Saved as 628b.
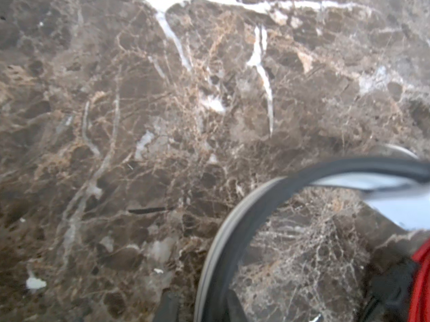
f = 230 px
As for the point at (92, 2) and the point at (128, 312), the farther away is the point at (92, 2).
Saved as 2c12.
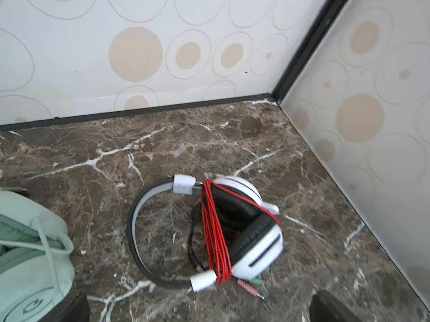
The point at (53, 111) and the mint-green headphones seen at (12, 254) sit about 30.9 cm from each other.
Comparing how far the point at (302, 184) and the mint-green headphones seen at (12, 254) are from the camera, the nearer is the mint-green headphones seen at (12, 254).
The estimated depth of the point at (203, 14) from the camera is 44.0 cm.
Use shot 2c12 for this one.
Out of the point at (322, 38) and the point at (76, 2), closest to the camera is the point at (76, 2).
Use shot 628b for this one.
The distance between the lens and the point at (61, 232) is 9.2 cm.
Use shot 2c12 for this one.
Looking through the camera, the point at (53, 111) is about 43.3 cm away.
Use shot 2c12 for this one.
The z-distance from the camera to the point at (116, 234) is 33.7 cm.
